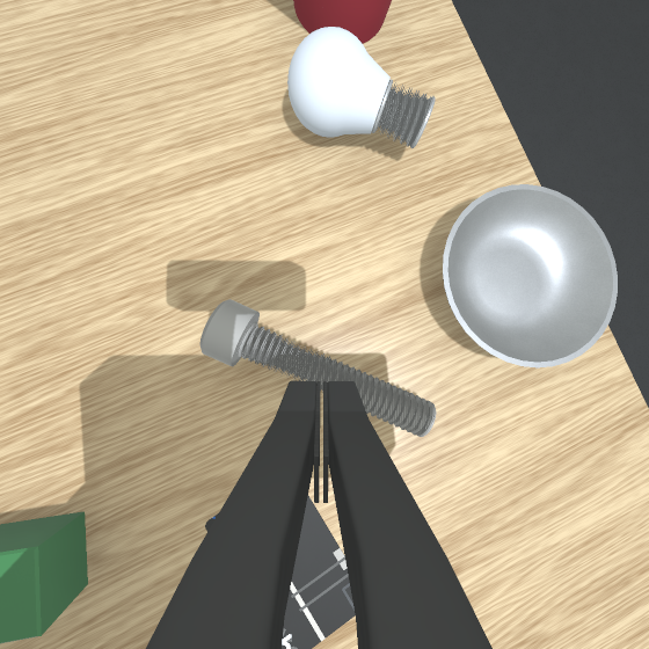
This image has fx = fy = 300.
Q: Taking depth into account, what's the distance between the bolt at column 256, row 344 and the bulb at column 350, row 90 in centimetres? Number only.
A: 13.3
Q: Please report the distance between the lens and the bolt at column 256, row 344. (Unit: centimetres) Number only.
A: 14.5
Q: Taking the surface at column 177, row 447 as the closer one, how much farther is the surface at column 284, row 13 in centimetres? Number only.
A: 2.8
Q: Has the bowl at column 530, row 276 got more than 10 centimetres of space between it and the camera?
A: Yes
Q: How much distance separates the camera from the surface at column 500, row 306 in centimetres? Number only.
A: 17.9
